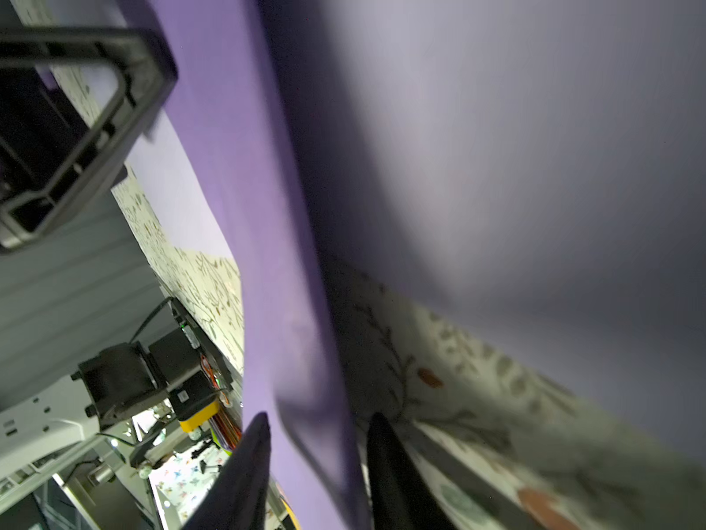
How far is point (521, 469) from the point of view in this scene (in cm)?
6.6

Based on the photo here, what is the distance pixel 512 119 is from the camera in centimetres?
3.9

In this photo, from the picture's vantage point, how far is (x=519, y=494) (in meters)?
0.070

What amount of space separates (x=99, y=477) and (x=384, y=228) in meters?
1.061

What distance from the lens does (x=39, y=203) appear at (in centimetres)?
8.4

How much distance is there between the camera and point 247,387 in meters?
0.135

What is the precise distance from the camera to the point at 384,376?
8.9cm

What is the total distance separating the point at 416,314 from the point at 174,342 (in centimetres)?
44.0

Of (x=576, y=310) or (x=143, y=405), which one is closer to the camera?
(x=576, y=310)

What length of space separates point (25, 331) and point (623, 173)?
31.78 inches

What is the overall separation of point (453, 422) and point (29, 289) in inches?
29.48

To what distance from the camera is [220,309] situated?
0.747ft

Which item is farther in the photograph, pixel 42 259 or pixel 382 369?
pixel 42 259

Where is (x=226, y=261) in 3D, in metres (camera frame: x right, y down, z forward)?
(-0.070, -0.002, 0.157)

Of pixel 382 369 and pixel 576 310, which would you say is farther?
pixel 382 369

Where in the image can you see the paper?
(232, 183)

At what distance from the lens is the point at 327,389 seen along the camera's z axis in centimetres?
8.3

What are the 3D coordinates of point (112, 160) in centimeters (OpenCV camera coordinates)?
(-8.4, -3.4, 9.5)
